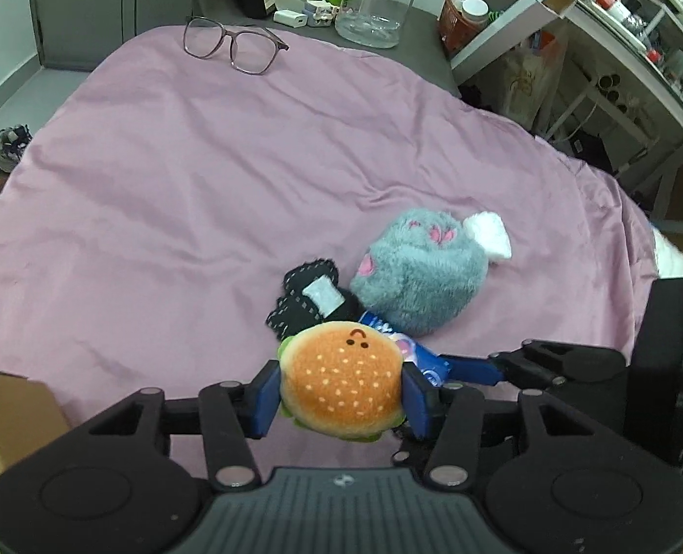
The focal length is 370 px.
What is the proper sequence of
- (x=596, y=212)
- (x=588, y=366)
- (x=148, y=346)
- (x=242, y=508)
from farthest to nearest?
(x=596, y=212)
(x=148, y=346)
(x=588, y=366)
(x=242, y=508)

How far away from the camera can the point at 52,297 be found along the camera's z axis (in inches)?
8.03

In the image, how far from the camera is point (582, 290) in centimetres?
34.3

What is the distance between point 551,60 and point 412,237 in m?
0.736

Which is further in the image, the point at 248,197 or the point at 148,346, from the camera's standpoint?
the point at 248,197

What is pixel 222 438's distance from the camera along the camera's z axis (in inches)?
2.82

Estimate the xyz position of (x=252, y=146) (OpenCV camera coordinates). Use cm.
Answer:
(-8.0, -11.8, 30.8)

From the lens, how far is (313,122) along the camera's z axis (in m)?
0.339

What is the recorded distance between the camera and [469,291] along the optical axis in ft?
0.786

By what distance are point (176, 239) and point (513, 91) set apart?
2.626 feet

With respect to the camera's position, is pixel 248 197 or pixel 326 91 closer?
pixel 248 197

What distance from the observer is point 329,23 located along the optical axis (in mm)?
541

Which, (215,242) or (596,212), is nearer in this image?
(215,242)

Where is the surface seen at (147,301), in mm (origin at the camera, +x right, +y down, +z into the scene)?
(-135, 17, 227)

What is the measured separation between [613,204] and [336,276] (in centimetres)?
46.6

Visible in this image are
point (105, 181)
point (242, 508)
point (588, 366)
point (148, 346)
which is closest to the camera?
point (242, 508)

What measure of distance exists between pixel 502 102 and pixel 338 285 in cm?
75.0

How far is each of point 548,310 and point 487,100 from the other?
2.433 ft

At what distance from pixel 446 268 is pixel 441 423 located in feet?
0.487

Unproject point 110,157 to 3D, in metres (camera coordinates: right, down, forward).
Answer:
(-0.205, -0.107, 0.264)

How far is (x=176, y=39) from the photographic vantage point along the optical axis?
354 mm

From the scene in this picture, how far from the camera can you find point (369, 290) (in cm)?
23.2

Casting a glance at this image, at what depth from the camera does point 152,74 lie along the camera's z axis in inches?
12.41
